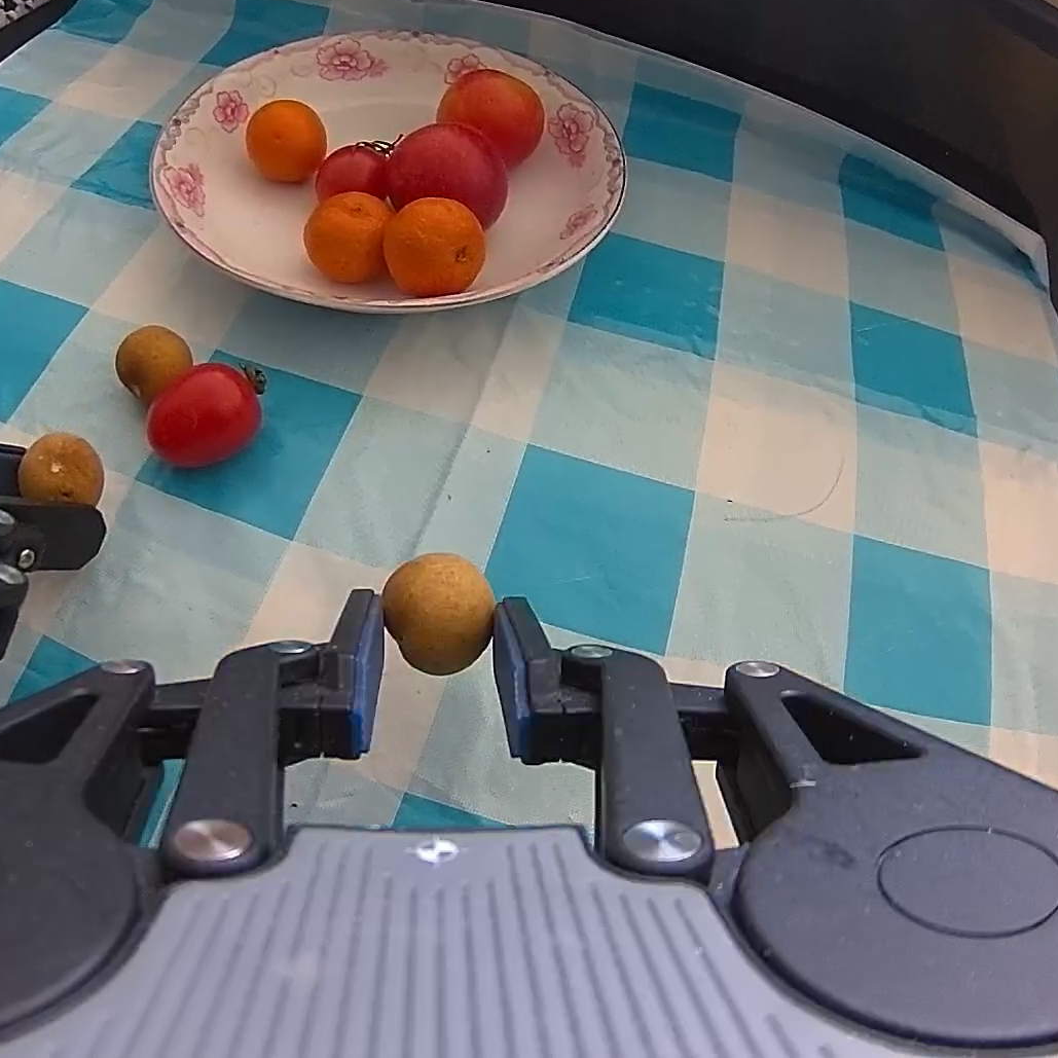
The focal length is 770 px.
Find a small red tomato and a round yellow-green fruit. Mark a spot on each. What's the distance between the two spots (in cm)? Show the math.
Small red tomato: pixel (208, 414), depth: about 21.9 cm
Round yellow-green fruit: pixel (436, 600), depth: about 14.2 cm
Gap across the image: about 7.7 cm
Depth gap = 21.9 - 14.2 = 7.7 cm
Distance = sqrt(gap across the image^2 + depth gap^2) = sqrt(7.7^2 + 7.7^2) = 10.9 cm
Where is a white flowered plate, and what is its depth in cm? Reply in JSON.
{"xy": [373, 85], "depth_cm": 33.5}
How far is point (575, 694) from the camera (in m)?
0.100
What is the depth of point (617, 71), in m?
0.342
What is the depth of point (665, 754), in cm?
7.1
